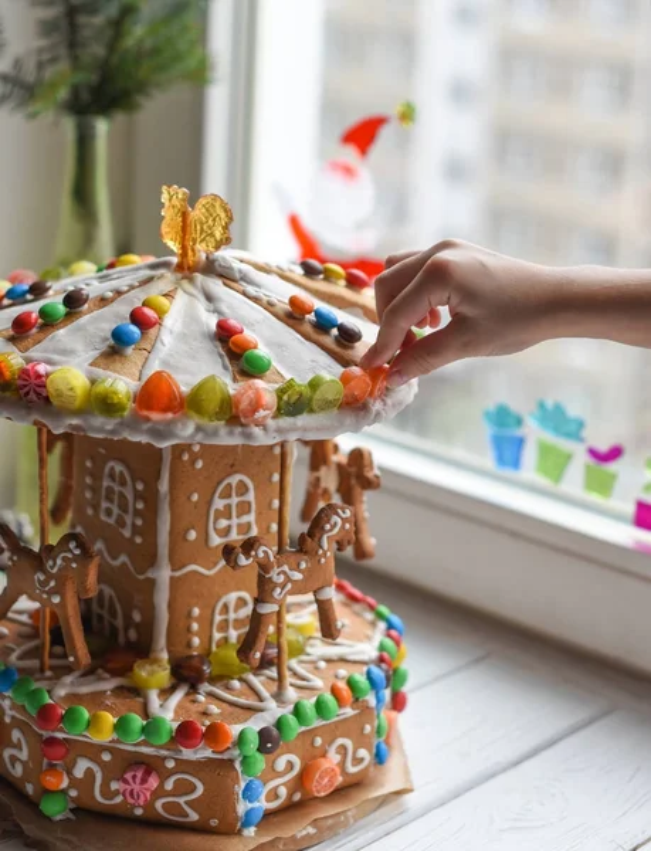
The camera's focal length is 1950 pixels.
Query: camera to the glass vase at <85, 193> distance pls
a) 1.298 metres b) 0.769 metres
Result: a)
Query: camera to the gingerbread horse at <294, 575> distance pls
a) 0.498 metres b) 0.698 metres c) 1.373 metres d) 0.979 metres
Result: d)
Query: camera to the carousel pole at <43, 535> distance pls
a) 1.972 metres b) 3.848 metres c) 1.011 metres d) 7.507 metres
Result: c)
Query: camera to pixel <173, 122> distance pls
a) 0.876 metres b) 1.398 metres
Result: b)
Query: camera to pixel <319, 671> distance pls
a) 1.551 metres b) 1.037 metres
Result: b)
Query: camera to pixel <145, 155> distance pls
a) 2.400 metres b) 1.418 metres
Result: b)
